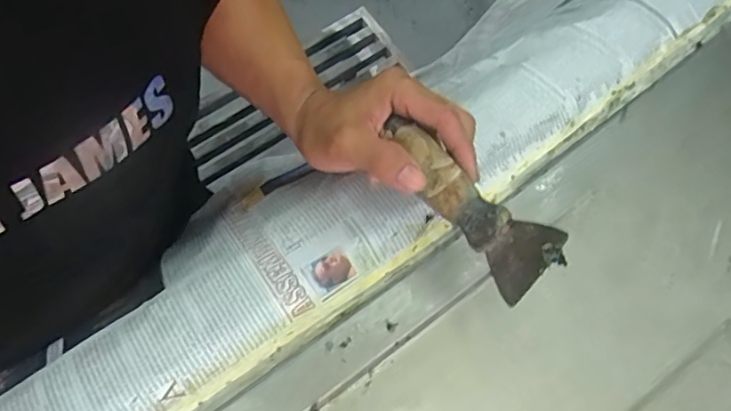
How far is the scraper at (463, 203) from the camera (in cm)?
33.9
